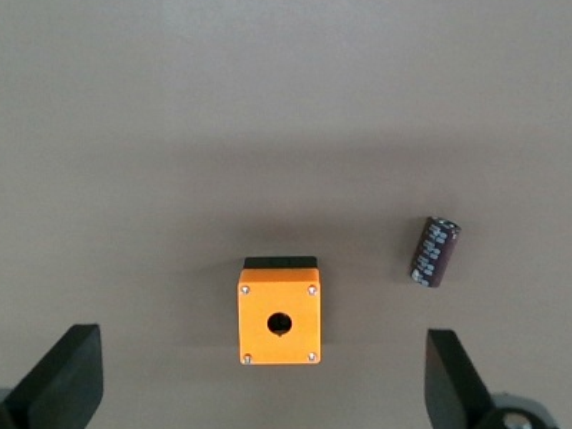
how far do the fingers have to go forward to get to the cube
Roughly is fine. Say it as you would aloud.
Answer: Three hundred thirty-one millimetres.
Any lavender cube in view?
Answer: Nope.
